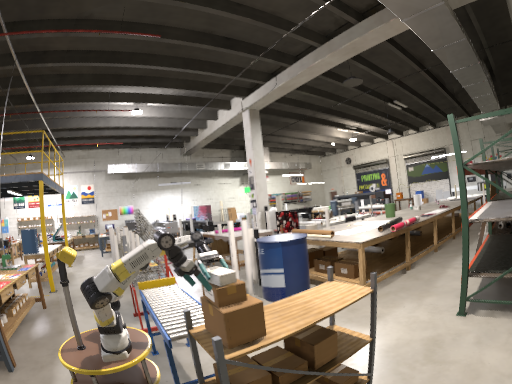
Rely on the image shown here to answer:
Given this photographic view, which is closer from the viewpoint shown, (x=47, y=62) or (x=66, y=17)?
(x=66, y=17)

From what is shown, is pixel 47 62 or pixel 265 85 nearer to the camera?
pixel 47 62

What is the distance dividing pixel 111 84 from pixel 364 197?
14.88 meters

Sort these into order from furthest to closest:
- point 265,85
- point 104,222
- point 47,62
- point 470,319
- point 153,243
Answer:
point 104,222 > point 265,85 > point 47,62 > point 470,319 > point 153,243

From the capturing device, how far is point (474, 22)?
12.531 feet

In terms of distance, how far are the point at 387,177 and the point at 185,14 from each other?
16217mm

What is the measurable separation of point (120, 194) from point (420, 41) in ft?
49.28

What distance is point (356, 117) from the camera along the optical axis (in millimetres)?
12302

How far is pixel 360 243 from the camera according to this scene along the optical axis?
3.69 m

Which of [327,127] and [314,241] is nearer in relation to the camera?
[314,241]

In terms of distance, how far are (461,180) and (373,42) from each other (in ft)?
13.80

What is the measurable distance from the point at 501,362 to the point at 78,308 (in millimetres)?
6013

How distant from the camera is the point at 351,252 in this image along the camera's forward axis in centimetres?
602.2

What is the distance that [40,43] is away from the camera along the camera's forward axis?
13.033 feet

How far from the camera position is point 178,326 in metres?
1.73

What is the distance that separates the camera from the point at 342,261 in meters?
4.36

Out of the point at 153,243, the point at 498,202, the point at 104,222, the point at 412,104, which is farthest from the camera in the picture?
the point at 104,222

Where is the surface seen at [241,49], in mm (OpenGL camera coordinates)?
(-359, 3531, -5881)

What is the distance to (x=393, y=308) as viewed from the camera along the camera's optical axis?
3019 millimetres

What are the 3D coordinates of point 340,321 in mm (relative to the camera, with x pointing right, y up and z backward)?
(1088, -1668, -2999)

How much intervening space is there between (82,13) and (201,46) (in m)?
2.85

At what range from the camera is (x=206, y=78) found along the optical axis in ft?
25.52

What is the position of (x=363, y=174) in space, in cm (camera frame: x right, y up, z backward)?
(791.6, 128.9, -1830.8)
